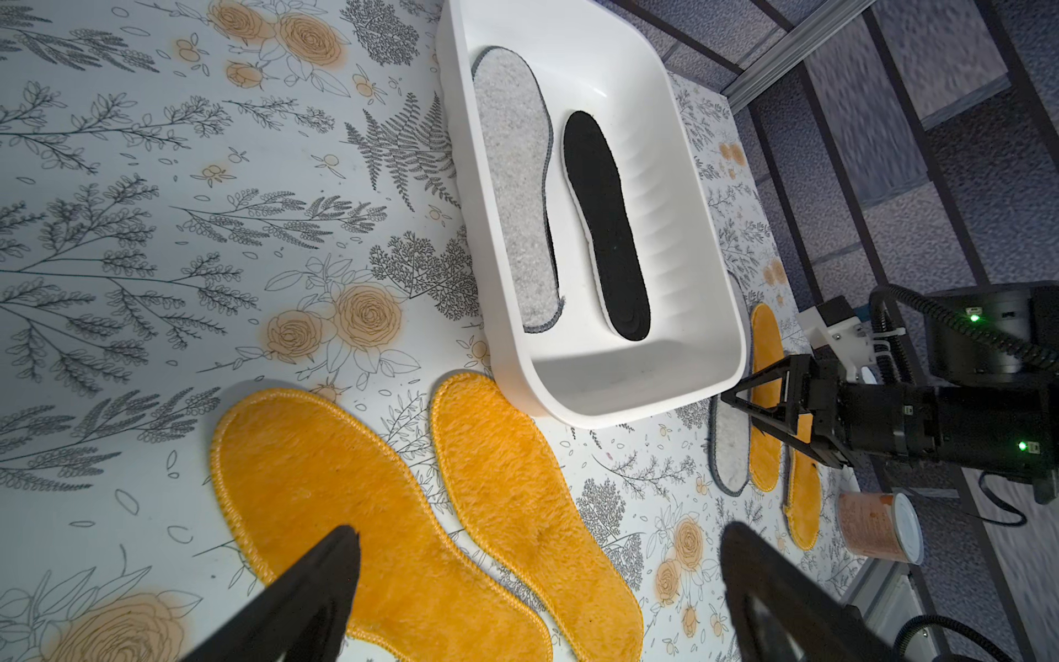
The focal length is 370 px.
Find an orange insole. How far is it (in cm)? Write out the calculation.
Location: (505, 484)
Endpoints: (486, 551), (573, 502)
Span in pixels = sqrt((573 - 486)^2 + (551 - 502)^2) = 100 px
Actual span: about 7.1 cm
Depth = focal length * actual span / span in pixels = 370 * 7.1 / 100 = 26.3 cm
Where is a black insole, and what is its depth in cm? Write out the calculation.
Location: (593, 175)
Endpoints: (575, 111), (638, 340)
Span in pixels = sqrt((638 - 575)^2 + (340 - 111)^2) = 238 px
Actual span: about 23.2 cm
Depth = focal length * actual span / span in pixels = 370 * 23.2 / 238 = 36.1 cm
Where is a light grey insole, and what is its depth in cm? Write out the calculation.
Location: (516, 122)
Endpoints: (502, 48), (553, 325)
Span in pixels = sqrt((553 - 502)^2 + (325 - 48)^2) = 282 px
Actual span: about 25.0 cm
Depth = focal length * actual span / span in pixels = 370 * 25.0 / 282 = 32.8 cm
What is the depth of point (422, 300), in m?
0.261
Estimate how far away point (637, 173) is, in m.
0.411
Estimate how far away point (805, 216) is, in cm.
64.1
